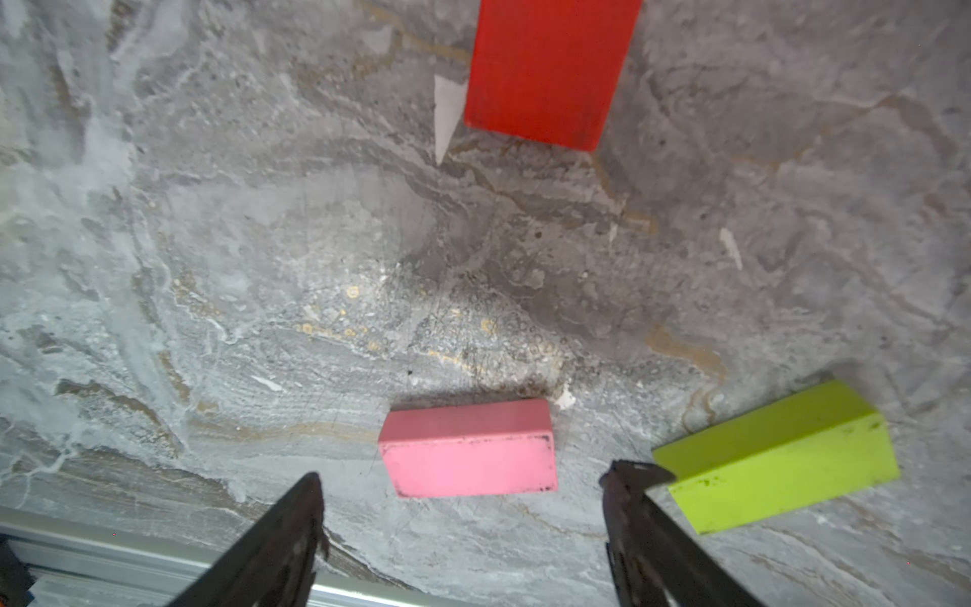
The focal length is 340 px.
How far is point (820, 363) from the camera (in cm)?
10.4
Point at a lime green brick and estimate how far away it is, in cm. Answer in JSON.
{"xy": [807, 449], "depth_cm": 10.1}
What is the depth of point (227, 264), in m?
0.106
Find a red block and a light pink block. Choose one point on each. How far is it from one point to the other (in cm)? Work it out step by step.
Red block: pixel (551, 47), depth ≈ 6.5 cm
Light pink block: pixel (473, 449), depth ≈ 11.2 cm
Gap across the image ≈ 9.2 cm
Depth gap = 11.2 − 6.5 = 4.7 cm
Straight-line distance = √(gap across the image² + depth gap²) = √(9.2² + 4.7²) = 10.3 cm
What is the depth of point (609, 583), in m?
0.165
